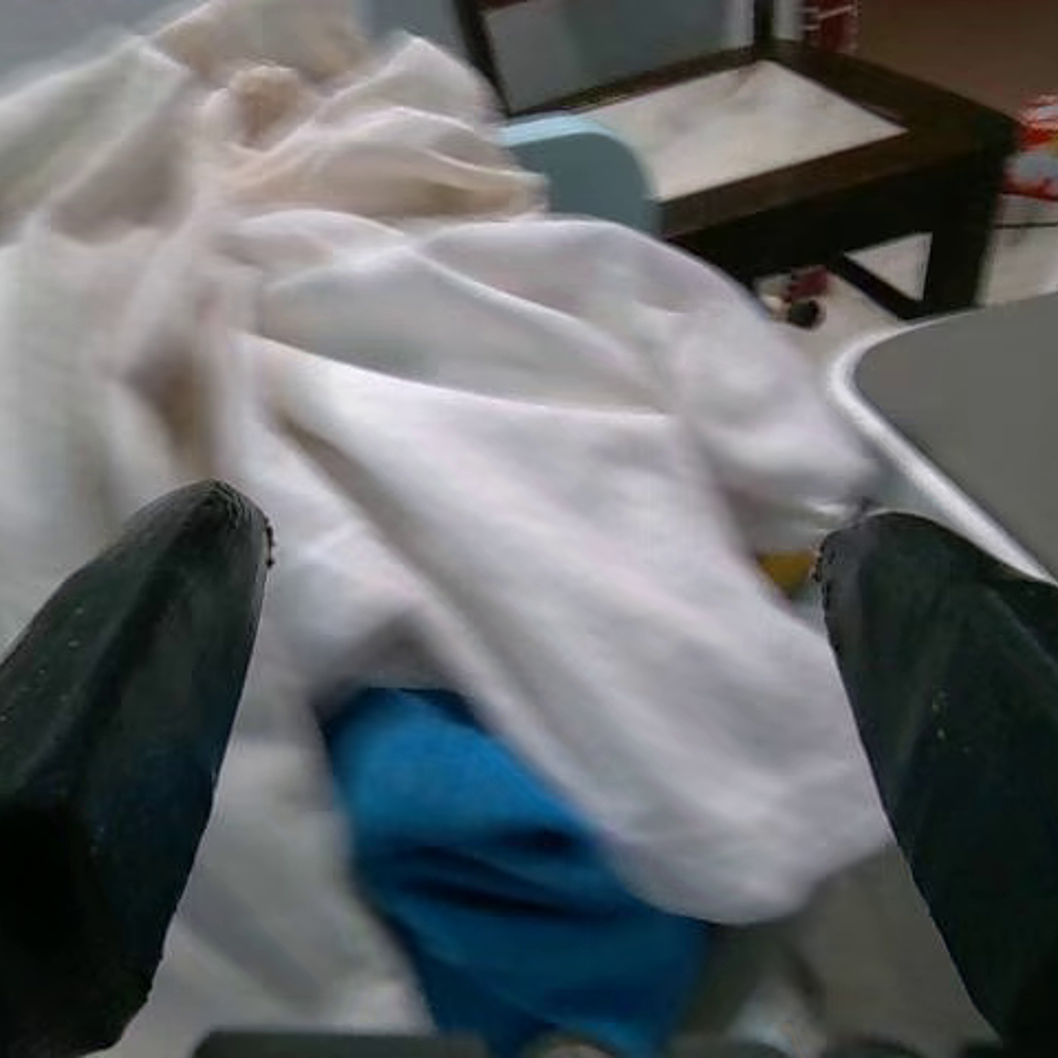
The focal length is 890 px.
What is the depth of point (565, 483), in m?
0.152
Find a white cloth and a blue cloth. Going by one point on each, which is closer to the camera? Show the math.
White cloth: at (241, 247), depth ≈ 17.2 cm
Blue cloth: at (530, 942), depth ≈ 13.7 cm
Comparison: 13.7 < 17.2
Closer to the camera: blue cloth
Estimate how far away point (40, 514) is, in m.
0.146
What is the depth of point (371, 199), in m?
0.212
